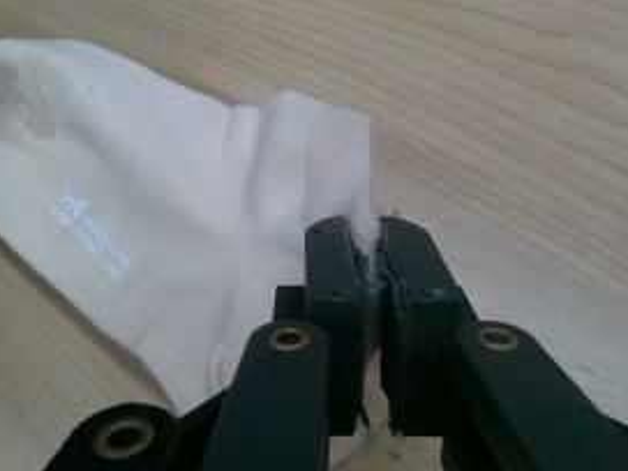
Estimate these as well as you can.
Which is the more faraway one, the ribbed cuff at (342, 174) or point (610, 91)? point (610, 91)
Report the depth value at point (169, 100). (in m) 0.152 m
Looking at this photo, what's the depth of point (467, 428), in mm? 69 mm
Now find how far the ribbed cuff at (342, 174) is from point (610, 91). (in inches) 4.8 in
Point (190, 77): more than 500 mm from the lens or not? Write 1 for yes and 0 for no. 0
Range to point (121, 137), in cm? 13.9 cm
